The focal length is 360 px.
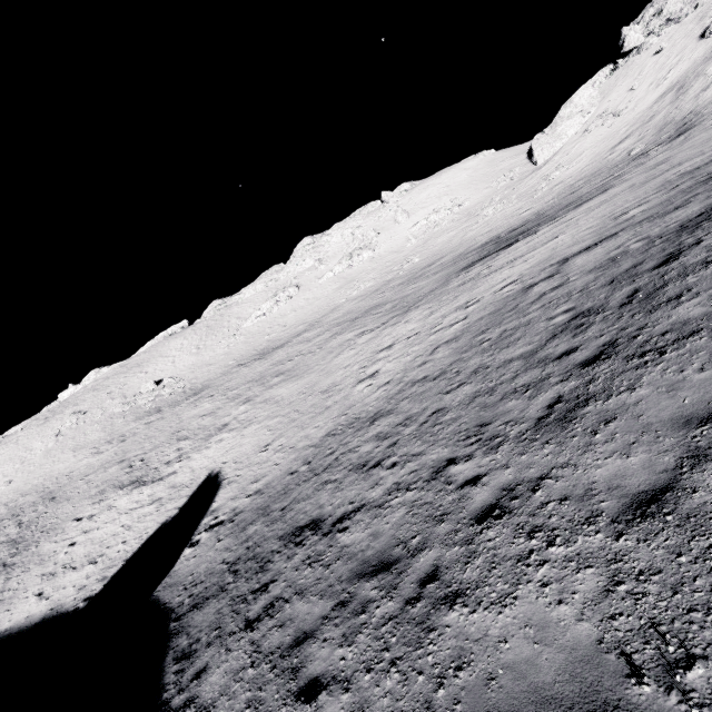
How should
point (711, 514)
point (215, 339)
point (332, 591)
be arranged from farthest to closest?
point (215, 339)
point (332, 591)
point (711, 514)

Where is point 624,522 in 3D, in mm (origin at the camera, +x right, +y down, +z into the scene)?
(3202, 1982, 4242)

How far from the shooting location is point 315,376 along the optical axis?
27.4 m

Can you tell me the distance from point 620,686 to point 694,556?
1.44 meters

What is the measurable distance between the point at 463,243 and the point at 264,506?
1651 inches

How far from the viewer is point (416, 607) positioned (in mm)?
5230

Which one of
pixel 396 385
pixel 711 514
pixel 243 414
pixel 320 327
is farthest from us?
pixel 320 327

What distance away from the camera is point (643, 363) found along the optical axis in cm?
645

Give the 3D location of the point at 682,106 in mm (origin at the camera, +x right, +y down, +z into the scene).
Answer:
(31672, -24226, 34531)

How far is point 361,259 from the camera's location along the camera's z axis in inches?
2504

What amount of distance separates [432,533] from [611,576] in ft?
9.96

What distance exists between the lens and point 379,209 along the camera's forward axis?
7631cm

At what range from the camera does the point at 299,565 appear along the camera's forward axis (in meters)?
8.74

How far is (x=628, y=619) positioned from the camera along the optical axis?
344 cm

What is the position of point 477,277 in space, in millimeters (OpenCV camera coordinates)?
(7817, -5033, 22844)

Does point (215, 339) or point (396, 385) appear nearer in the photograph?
point (396, 385)

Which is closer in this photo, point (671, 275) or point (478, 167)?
point (671, 275)

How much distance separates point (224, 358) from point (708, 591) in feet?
189

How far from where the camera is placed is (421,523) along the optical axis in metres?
6.90

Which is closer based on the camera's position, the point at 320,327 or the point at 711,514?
the point at 711,514

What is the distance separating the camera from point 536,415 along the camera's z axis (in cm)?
729

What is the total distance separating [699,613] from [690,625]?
14 centimetres

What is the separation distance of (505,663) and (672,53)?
214 feet
